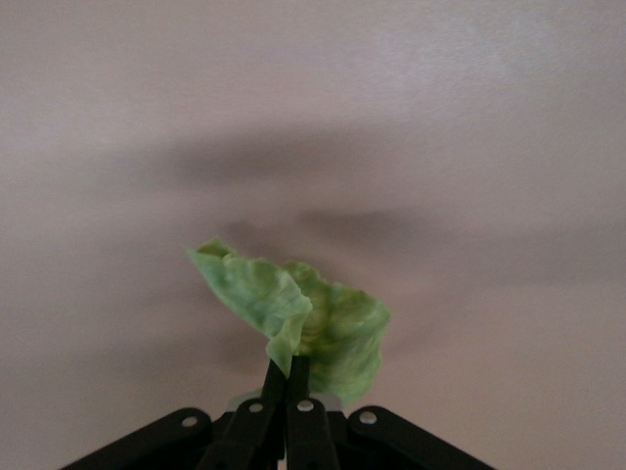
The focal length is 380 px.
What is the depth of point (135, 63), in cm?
22.3
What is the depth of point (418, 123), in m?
0.219
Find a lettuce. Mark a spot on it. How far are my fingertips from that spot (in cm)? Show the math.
Where the fingertips would meet: pixel (290, 374), depth ≈ 16.4 cm
Lettuce: pixel (331, 323), depth ≈ 16.1 cm
Ahead = object depth − fingertip depth = 16.1 − 16.4 = -0.3 cm
Right of the fingertips ≈ 1.8 cm
Down from the fingertips ≈ -2.3 cm
Straight-line distance = √(ahead² + right² + down²) = √((-0.3)² + 1.8² + (-2.3)²) = 2.9 cm
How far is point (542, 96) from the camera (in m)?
0.208
